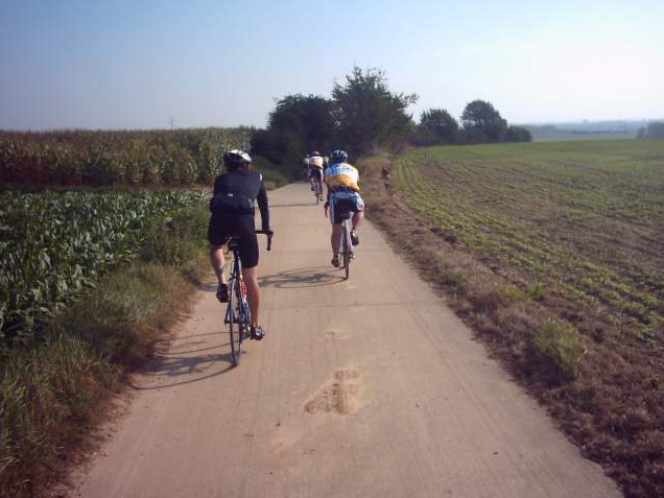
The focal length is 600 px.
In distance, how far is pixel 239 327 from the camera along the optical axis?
5.63 meters

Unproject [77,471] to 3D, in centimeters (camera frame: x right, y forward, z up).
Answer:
(-160, 375, -140)

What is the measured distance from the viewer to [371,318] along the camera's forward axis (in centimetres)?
676

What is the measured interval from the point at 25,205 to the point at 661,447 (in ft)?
32.7

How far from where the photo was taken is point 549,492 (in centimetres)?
351

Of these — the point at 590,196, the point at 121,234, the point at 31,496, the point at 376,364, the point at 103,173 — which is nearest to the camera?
the point at 31,496

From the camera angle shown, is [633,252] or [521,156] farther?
[521,156]

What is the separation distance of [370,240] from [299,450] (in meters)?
8.10

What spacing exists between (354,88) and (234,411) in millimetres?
34647

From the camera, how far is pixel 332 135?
37381mm

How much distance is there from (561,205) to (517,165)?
20.6 m

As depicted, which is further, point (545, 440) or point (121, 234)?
point (121, 234)

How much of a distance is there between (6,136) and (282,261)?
23373 millimetres

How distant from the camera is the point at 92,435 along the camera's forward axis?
4.16 meters

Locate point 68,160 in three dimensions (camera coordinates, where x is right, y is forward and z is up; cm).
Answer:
(-1064, 2413, 358)

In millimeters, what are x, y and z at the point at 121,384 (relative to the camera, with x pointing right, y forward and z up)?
(-1748, 4964, -1128)

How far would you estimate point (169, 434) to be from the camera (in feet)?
13.9

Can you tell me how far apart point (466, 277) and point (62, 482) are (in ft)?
18.9

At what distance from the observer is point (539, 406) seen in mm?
4573

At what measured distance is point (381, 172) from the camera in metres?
30.0

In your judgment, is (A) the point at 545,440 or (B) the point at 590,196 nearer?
(A) the point at 545,440

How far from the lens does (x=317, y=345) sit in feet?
19.6

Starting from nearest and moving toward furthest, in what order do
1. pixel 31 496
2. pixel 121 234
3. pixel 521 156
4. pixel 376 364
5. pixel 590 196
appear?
pixel 31 496, pixel 376 364, pixel 121 234, pixel 590 196, pixel 521 156
